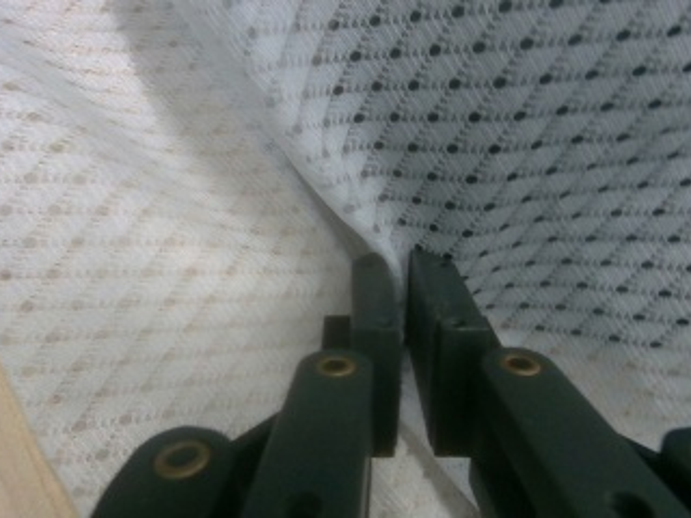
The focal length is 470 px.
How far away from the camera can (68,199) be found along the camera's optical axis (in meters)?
0.100

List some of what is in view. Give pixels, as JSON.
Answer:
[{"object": "mesh bag", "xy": [601, 141]}]

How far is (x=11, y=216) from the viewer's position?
0.317ft

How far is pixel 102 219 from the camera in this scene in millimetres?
101

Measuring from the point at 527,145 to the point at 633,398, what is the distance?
0.060 meters

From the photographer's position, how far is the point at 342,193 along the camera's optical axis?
3.67 inches

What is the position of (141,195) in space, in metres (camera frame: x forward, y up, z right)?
(0.107, 0.014, -0.046)

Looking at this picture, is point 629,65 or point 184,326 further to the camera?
point 184,326

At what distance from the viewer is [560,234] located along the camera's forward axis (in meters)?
0.094

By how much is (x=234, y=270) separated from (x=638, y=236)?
85 millimetres

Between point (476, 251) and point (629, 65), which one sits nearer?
point (629, 65)

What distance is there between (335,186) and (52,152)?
0.062 m

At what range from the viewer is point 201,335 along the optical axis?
0.345 feet

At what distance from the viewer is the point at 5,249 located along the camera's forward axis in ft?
0.313

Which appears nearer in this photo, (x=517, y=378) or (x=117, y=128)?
(x=517, y=378)

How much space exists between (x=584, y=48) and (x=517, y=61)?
1.1 centimetres

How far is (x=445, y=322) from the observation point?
0.247 feet

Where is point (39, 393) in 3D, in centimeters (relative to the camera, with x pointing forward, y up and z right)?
(9.3, -2.7, -6.0)
